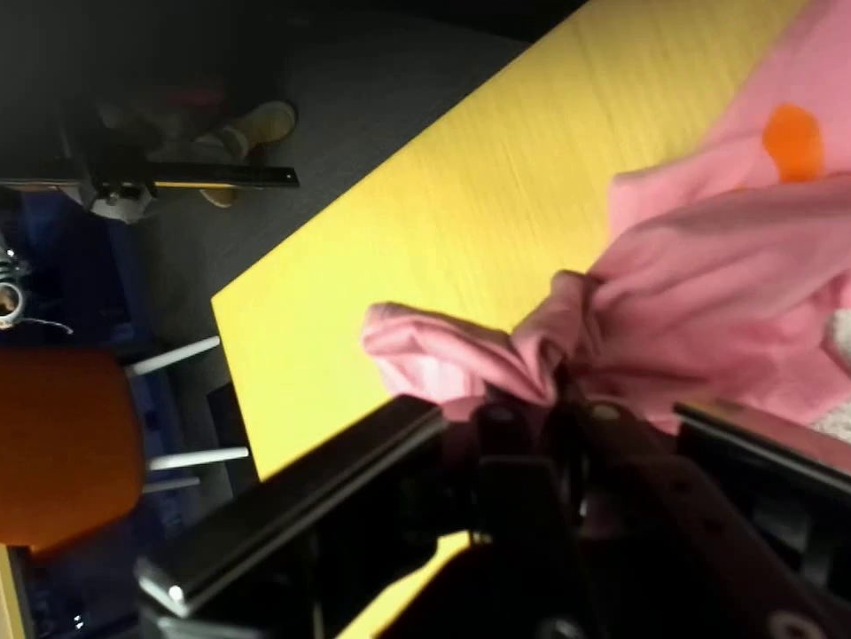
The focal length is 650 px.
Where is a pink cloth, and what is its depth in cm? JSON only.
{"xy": [745, 254], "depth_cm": 19.1}
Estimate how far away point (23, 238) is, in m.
2.244
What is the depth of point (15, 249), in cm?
207.7
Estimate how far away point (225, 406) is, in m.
2.178
